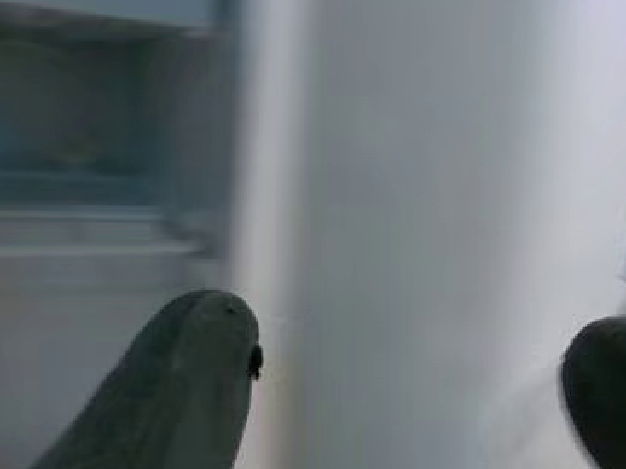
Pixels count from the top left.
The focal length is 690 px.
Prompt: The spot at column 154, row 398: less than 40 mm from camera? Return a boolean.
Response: false

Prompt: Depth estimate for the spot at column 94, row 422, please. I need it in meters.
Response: ~0.07 m

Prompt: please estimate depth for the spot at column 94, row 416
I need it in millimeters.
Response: ~68 mm

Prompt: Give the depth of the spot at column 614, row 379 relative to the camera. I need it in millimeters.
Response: ~86 mm

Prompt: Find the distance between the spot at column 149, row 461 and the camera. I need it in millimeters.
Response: ~62 mm

